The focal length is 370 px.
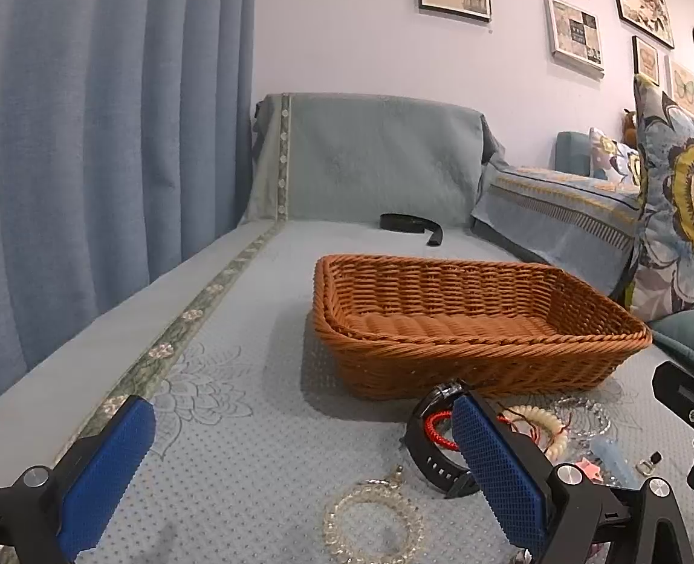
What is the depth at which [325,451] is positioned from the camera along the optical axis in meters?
0.208

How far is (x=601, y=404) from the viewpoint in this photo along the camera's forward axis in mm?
253

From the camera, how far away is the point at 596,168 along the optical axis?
3.674 feet

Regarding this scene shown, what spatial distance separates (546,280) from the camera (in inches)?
15.75

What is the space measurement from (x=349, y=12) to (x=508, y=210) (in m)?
0.967

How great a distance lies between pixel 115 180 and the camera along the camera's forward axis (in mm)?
524

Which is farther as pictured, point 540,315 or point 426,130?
point 426,130

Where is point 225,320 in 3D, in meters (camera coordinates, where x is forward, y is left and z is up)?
(0.379, 0.128, -0.040)

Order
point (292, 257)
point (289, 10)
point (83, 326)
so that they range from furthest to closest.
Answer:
1. point (289, 10)
2. point (292, 257)
3. point (83, 326)

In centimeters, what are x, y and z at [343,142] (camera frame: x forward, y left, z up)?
(118.1, 0.3, 46.2)

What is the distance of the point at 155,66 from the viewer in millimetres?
586

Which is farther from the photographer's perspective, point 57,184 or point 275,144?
point 275,144

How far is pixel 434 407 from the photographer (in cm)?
20.5

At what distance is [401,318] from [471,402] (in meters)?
0.275

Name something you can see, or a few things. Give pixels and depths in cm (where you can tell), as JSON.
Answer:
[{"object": "empty brown wicker basket", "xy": [474, 318], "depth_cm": 38.6}, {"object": "clear coil bracelet", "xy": [374, 526]}, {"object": "blue curtain", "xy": [2, 136], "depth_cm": 27.1}, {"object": "black watch", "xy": [431, 451], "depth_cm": 18.3}]

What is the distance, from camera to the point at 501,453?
78 millimetres

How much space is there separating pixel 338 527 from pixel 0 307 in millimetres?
419

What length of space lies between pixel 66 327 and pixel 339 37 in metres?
1.344
